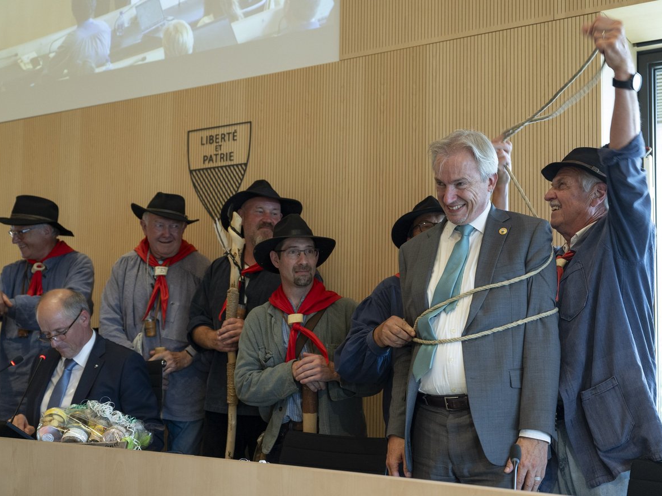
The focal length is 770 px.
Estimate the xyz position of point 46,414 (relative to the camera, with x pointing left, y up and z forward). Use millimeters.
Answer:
(1062, -623, 2906)

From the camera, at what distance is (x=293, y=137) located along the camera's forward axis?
15.0ft

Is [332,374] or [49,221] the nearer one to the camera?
[332,374]

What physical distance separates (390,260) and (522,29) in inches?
53.4

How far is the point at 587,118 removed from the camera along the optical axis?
3.62 m

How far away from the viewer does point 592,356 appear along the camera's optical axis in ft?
8.06

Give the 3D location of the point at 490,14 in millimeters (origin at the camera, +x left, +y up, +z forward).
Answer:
(-820, 1198, 3956)

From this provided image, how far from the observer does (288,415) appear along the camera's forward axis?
3.36m

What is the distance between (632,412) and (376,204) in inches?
84.2

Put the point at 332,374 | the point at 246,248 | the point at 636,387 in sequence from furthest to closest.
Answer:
the point at 246,248, the point at 332,374, the point at 636,387

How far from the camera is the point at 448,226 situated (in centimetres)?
280

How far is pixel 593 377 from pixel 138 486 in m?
1.43

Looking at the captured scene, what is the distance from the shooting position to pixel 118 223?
5230 millimetres

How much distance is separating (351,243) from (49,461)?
220 cm

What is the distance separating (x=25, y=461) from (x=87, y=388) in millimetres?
952

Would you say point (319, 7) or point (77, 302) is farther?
point (319, 7)

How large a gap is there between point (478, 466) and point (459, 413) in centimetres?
17

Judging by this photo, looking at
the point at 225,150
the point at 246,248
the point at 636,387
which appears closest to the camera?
the point at 636,387

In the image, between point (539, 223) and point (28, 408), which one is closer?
point (539, 223)

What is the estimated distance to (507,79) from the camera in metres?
3.88

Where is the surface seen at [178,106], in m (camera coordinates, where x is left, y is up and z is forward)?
(0.99, 0.92, 5.05)

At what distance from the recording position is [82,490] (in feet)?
7.74

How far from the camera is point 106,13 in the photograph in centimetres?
558
